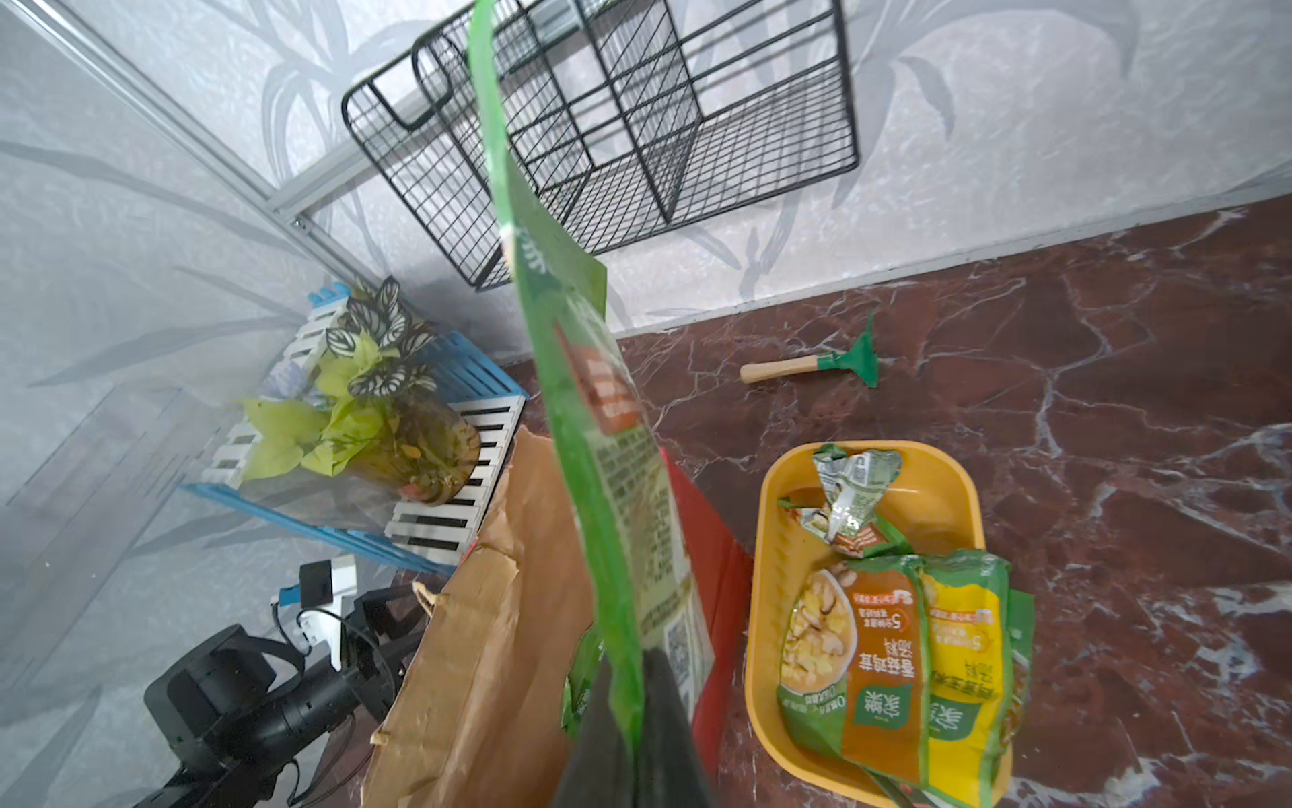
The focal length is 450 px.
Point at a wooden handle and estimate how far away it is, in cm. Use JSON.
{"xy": [760, 372], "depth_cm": 55.0}
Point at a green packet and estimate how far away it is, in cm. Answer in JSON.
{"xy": [854, 652], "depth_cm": 34.8}
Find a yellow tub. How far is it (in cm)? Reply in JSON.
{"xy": [930, 500], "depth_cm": 40.8}
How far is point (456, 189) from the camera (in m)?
0.614
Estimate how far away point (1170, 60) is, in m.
0.376
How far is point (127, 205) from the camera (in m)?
0.555
